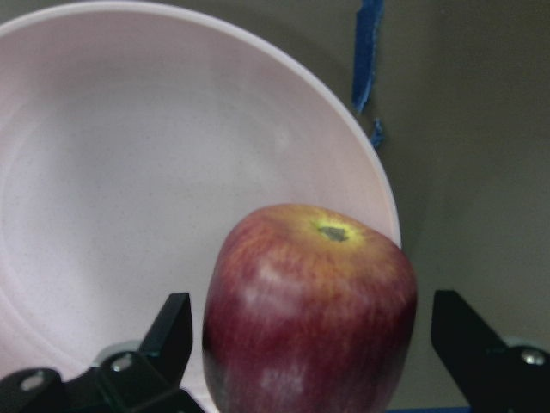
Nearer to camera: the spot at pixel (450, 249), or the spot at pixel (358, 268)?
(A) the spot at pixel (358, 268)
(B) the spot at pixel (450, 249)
(A)
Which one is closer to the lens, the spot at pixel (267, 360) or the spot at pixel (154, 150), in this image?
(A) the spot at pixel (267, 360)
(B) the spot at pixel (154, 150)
(A)
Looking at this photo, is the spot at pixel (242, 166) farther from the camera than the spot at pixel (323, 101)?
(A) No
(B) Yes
(B)
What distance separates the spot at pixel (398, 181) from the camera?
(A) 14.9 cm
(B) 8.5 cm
(A)
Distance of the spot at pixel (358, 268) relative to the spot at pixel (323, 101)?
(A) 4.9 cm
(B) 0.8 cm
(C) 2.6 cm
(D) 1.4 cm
(A)
